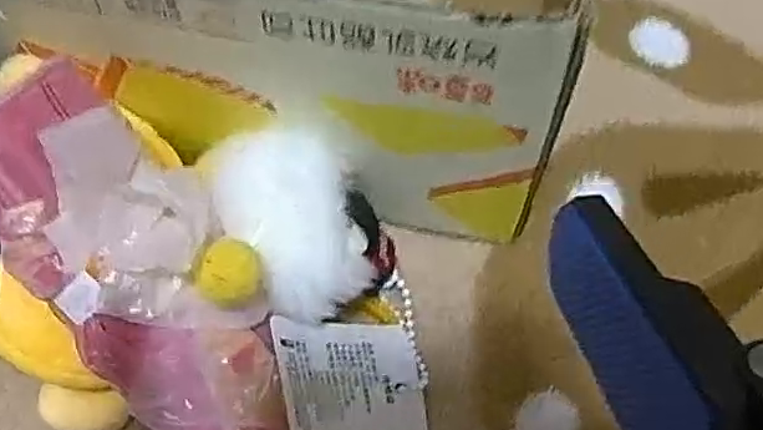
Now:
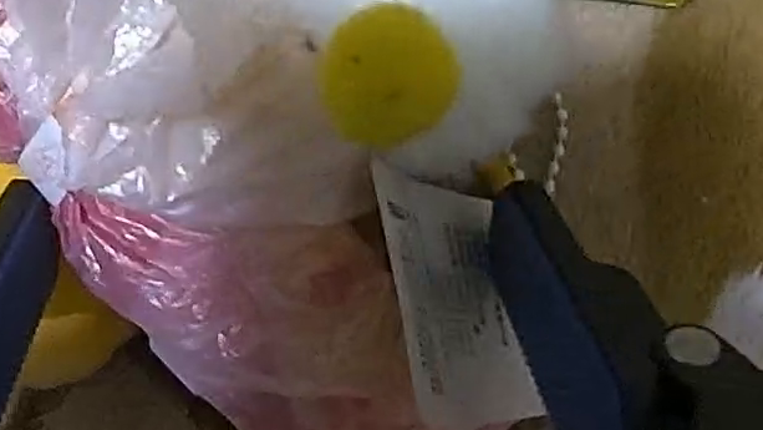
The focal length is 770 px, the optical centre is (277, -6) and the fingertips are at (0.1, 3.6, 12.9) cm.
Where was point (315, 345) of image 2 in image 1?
[235, 396]
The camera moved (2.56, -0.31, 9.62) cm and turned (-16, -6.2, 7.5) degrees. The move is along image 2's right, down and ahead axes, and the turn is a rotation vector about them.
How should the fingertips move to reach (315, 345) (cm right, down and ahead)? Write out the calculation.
Match in image 1: (235, 396)
Lens distortion: too large to triangulate
Depth by eye ≈ 10.4 cm
Right of the camera ≈ 0.6 cm
Down from the camera ≈ 5.1 cm
From the fingertips = (right, down, depth) - fingertips = (0.6, 5.1, 10.4) - (0.1, 3.6, 12.9) = (0.5, 1.5, -2.5) cm
Between the fingers? maybe
